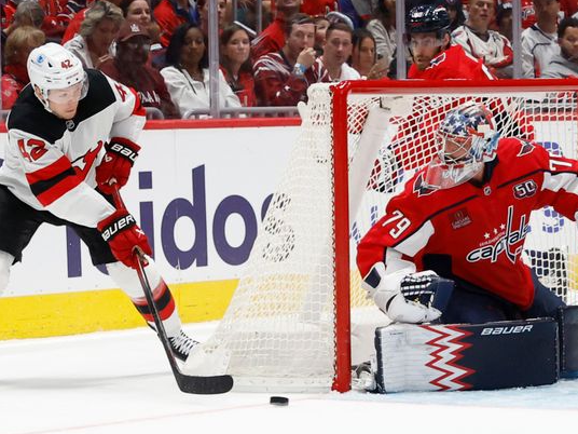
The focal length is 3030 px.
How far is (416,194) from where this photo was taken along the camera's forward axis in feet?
31.7

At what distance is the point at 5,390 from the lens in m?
10.4

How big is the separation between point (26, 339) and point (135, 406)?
3.52 metres

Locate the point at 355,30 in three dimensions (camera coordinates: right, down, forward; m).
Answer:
(0.34, -0.95, 15.42)

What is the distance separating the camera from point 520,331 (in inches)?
377

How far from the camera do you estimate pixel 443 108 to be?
36.8 feet

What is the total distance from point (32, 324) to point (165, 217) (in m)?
1.00

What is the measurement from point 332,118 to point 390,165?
1553mm

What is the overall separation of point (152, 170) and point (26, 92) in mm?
3183

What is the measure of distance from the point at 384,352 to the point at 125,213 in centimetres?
126

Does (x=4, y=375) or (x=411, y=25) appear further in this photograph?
(x=411, y=25)

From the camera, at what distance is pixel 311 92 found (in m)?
10.0

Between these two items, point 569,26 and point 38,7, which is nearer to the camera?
point 38,7

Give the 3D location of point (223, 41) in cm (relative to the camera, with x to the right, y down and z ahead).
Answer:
(-31, -83, 1435)

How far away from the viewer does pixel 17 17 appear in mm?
13101

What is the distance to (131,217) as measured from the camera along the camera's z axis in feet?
33.4

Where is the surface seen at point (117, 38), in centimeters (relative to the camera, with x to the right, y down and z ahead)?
(-78, -81, 1371)

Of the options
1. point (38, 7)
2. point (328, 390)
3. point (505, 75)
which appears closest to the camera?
point (328, 390)

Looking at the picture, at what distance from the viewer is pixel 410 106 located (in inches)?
412

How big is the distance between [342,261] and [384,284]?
0.22 meters

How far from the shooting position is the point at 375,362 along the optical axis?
951 cm

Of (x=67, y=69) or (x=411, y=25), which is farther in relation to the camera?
(x=411, y=25)

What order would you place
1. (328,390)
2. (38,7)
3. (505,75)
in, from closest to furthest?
1. (328,390)
2. (38,7)
3. (505,75)
